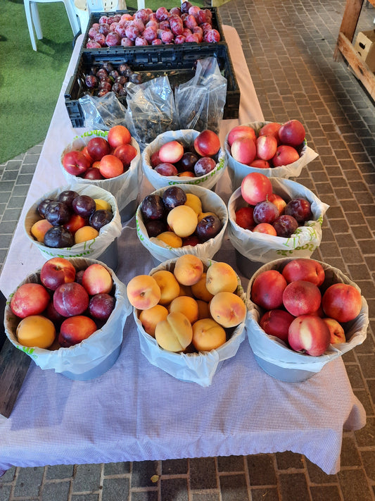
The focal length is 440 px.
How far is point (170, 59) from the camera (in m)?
1.546
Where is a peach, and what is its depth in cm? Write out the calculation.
Location: (309, 335)
Edge pixels: (290, 325), (328, 346)
Apparent span = sqrt((328 - 290)^2 + (346 - 325)^2) = 43 px
Actual span: about 7.5 cm
Distance from the camera = focal length * actual span / apparent span = 440 * 7.5 / 43 = 76.7 cm
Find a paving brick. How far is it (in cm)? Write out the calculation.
Location: (202, 473)
Edge pixels: (201, 457), (205, 488)
Apparent span = sqrt((205 - 201)^2 + (488 - 457)^2) = 31 px
Actual span: about 8.2 cm
Distance from the camera = focal length * actual span / apparent span = 440 * 8.2 / 31 = 116.4 cm
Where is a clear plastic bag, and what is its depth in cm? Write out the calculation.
Location: (202, 98)
Edge pixels: (194, 129), (212, 57)
Apparent span = sqrt((212 - 194)^2 + (129 - 57)^2) = 74 px
Actual span: about 21.4 cm
Distance from the camera = focal length * actual span / apparent span = 440 * 21.4 / 74 = 127.2 cm
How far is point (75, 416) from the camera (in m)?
0.835
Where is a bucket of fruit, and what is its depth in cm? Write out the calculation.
Location: (188, 316)
Edge pixels: (180, 257), (201, 385)
Apparent span = sqrt((201 - 180)^2 + (385 - 257)^2) = 130 px
Actual span: about 23.6 cm
Distance from the camera = focal length * actual span / apparent span = 440 * 23.6 / 130 = 79.9 cm
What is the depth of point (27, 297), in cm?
82.5
